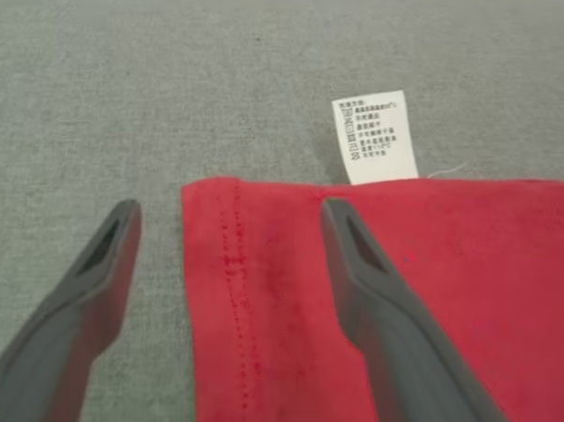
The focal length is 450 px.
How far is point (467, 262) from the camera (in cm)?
13.9
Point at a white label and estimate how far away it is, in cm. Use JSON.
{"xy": [371, 114], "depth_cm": 15.6}
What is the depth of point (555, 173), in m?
0.172
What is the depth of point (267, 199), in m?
0.150
